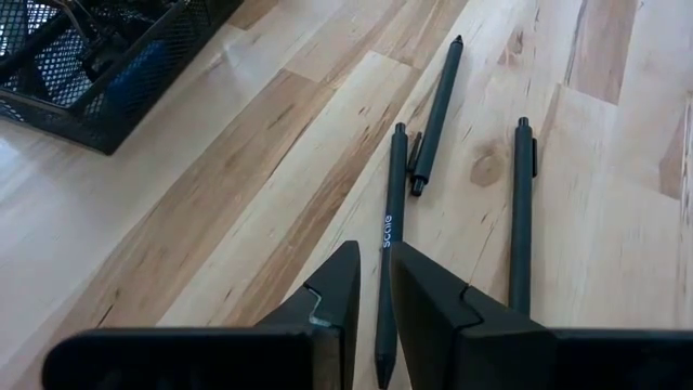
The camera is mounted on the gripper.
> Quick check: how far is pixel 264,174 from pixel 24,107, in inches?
5.3 inches.
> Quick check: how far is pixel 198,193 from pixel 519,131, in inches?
7.9 inches.
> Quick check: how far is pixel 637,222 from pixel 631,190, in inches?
0.9 inches.
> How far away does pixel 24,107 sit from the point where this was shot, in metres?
0.189 metres.
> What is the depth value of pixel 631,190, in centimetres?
21.3 centimetres.
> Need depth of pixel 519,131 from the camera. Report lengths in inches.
8.8 inches.
